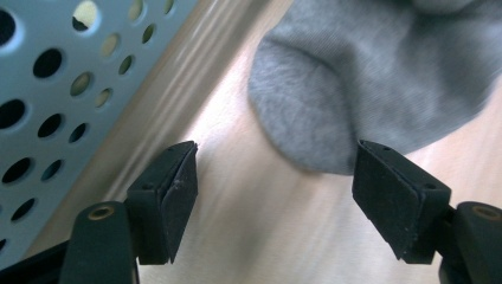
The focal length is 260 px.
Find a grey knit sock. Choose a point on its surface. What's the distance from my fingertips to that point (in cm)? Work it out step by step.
Where the fingertips would meet: at (274, 156), depth ≈ 11.2 cm
Grey knit sock: at (375, 70), depth ≈ 12.7 cm
Forward = object depth − fingertip depth = 12.7 − 11.2 = 1.5 cm
Right of the fingertips ≈ 5.2 cm
Down from the fingertips ≈ -4.2 cm
Straight-line distance = √(forward² + right² + down²) = √(1.5² + 5.2² + (-4.2)²) = 6.9 cm
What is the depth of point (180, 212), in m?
0.079
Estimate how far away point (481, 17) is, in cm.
12.5
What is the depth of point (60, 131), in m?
0.084
